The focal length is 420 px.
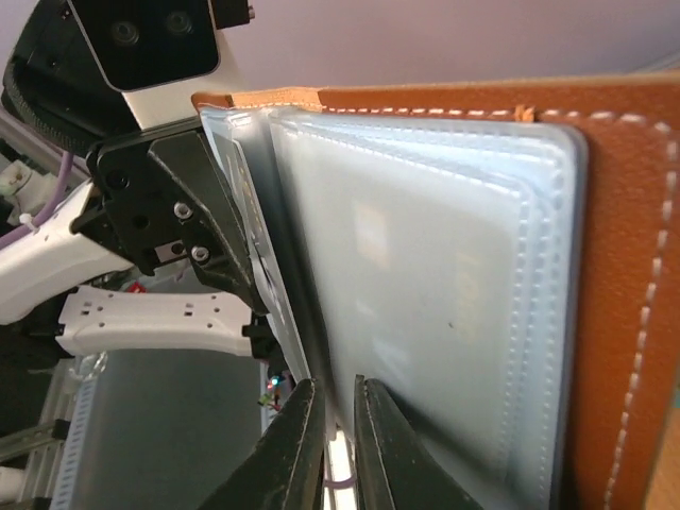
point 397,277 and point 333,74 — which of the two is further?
point 333,74

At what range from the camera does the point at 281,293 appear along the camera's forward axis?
0.404 ft

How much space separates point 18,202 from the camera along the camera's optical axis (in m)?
1.170

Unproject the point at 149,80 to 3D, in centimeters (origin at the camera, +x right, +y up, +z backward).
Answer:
(-6.9, 6.4, -15.3)

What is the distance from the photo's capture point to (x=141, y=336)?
0.430 meters

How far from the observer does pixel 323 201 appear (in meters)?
0.097

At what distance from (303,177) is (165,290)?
73.3 centimetres

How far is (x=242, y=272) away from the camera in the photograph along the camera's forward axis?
5.59 inches

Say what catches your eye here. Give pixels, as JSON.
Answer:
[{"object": "clear sleeves", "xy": [425, 266]}]

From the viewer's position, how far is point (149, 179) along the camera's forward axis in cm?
17.0

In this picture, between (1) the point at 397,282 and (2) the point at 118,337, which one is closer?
(1) the point at 397,282

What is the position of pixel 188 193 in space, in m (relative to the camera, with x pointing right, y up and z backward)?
(-0.054, 0.021, -0.152)

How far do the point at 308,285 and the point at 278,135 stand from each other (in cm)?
4.7

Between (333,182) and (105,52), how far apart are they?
107mm

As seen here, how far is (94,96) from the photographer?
211 millimetres

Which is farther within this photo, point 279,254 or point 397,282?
point 279,254

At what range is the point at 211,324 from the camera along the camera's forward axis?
43.9cm

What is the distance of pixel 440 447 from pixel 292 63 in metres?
0.559
